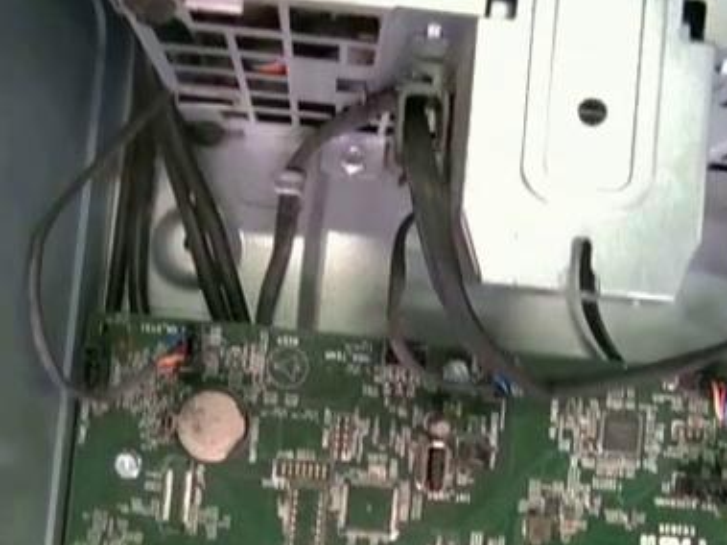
Say how far the surface at column 699, row 93 is from the surface at column 624, row 210. Report lengths in cm.
I'd say 2.8 cm.

Is the distance from the camera to the surface at column 624, row 210 smaller than the distance from the camera to the surface at column 12, row 425? Answer yes or no.
Yes

Need depth of the surface at column 655, row 179 from the camera. Report lengths in cm.
About 15.2 cm from the camera.

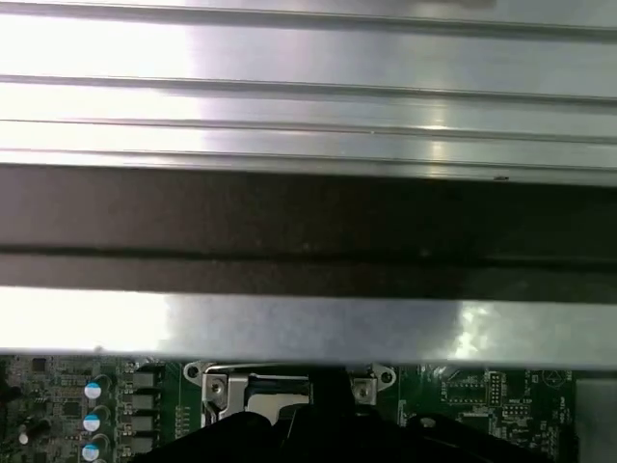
Say how far the surface at column 436, row 401 is from the surface at column 497, row 435. Report lengths in cm.
I'd say 3.6 cm.

Need depth of the surface at column 101, row 139 from the camera. Report lengths in cm.
About 21.5 cm from the camera.

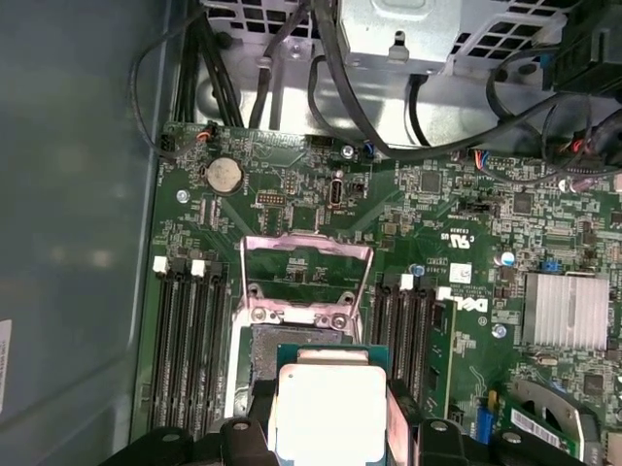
Say how far the surface at column 220, row 388 is from the surface at column 356, row 321. Report lengths in cm.
I'd say 8.7 cm.

Need depth of the surface at column 220, row 388 from the camera. Report lengths in cm.
About 22.1 cm from the camera.

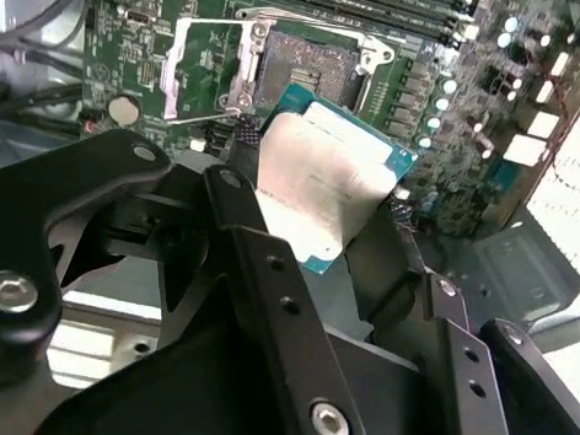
Say how far the surface at column 269, row 359 is from the surface at column 307, row 145. Report lengths in cm.
I'd say 8.3 cm.

Need depth of the surface at column 429, row 413 from the camera. Report lengths in cm.
About 8.1 cm from the camera.

